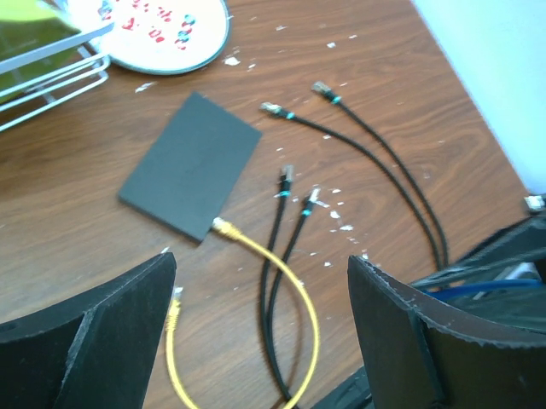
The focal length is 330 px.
For the spot at pixel (397, 66) and the spot at pixel (322, 161), which is farther from the camera? Reply in plain English. -> The more distant is the spot at pixel (397, 66).
distance camera the spot at pixel (340, 186)
Reply in plain English. -> Around 46.7 centimeters.
Estimate how far from the lens the spot at pixel (422, 325) is. Reply in plain English. -> Somewhere near 7.5 centimeters.
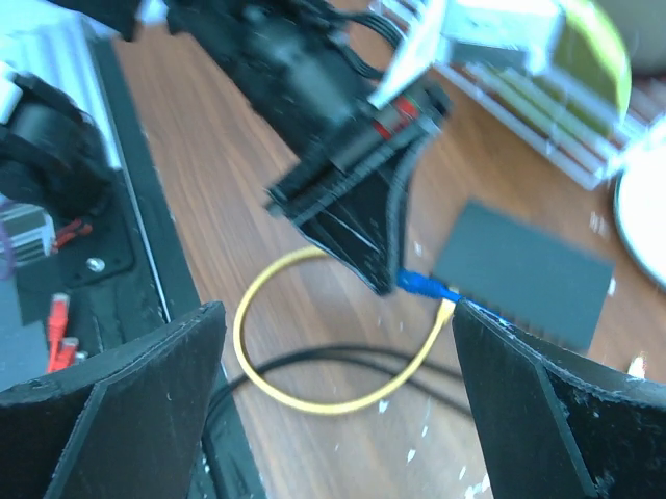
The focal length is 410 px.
For the spot at pixel (428, 221) and the spot at pixel (344, 148), which is farther from the camera? Reply in plain English. -> The more distant is the spot at pixel (428, 221).
distance camera the spot at pixel (649, 358)
Reply in plain English. -> Around 39.2 centimeters.
Estimate how far from the lens the spot at pixel (213, 66) is. Reply in plain English. -> Somewhere near 53.0 centimeters.
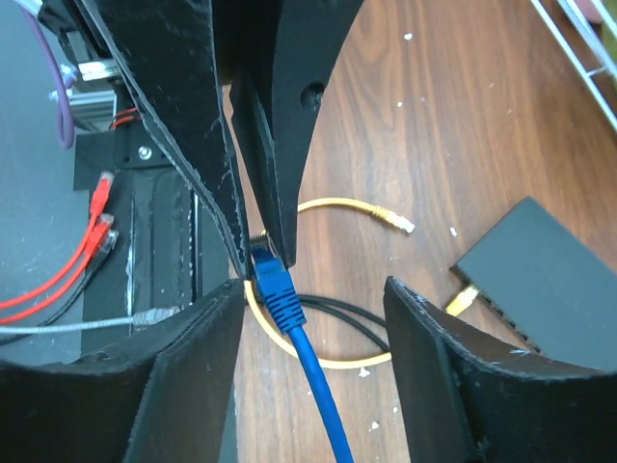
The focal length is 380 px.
For the spot at pixel (379, 391) and the spot at pixel (24, 105), which is farther from the camera? Reply in plain English. -> The more distant is the spot at pixel (24, 105).
distance camera the spot at pixel (228, 128)
Reply in plain English. -> Around 11.0 centimeters.
Estimate how far from the lens the spot at pixel (283, 445) is. Reply in plain English. -> Somewhere near 34.2 centimeters.
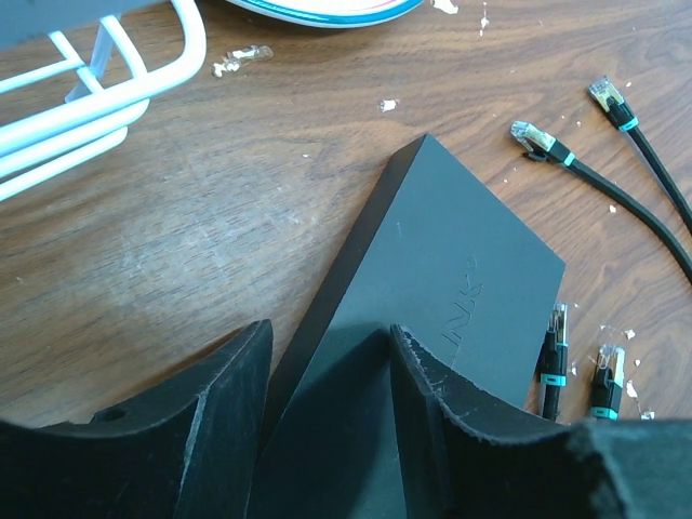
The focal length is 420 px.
For the spot at pixel (536, 314) and the spot at pixel (443, 75), which is farther from the camera? Reply in plain English. -> The more distant is the spot at pixel (443, 75).
distance camera the spot at pixel (108, 390)
Reply in plain English. -> Around 12.9 centimeters.
Estimate how far from the lens the spot at pixel (238, 128) is. Reply in plain English. -> Somewhere near 16.0 centimeters.
